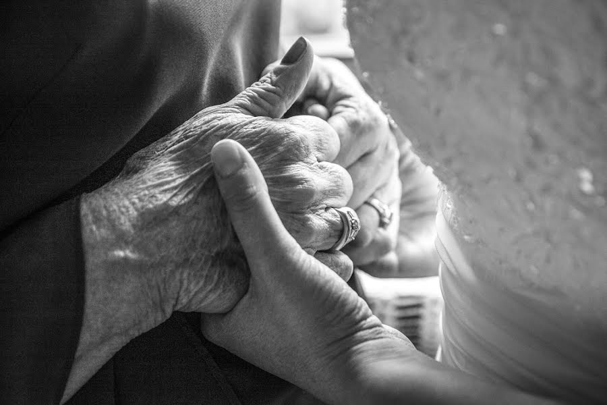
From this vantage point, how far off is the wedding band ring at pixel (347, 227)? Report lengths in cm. I'd estimate 36.2 cm.
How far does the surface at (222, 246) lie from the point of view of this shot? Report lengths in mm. 321 mm from the camera.
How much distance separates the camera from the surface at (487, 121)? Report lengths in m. The depth is 0.262 m.
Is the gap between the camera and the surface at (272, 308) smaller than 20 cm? no
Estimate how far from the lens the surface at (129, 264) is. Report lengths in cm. Depth: 30.8 cm.
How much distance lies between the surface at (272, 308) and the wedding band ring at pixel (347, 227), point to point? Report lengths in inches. 2.7 in or so.
